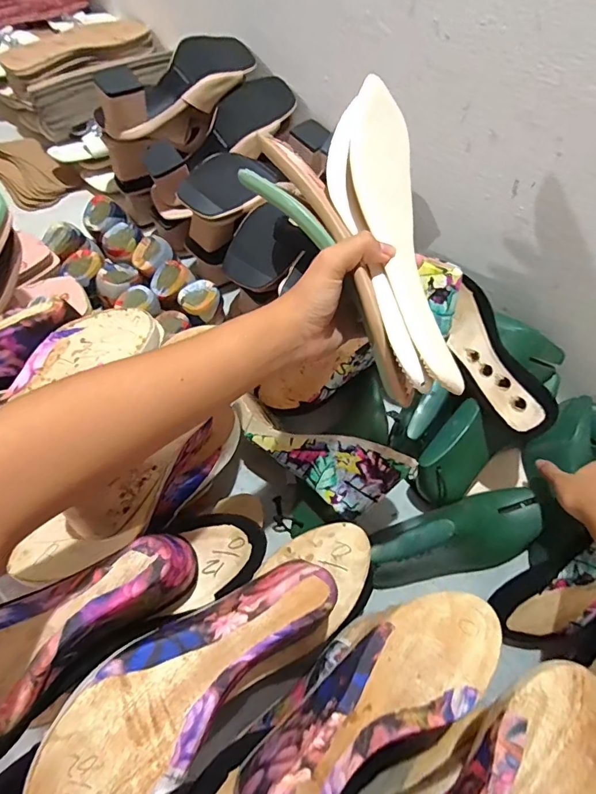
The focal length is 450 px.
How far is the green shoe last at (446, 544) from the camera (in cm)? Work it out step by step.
Edges: (370, 559), (542, 517)
True size ≈ 20.0 cm
Size in pixels = √((542 − 370)² + (559 − 517)²) = 177 px
Depth = focal length × true size / size in pixels = 450 × 20.0 / 177 = 50.8 cm
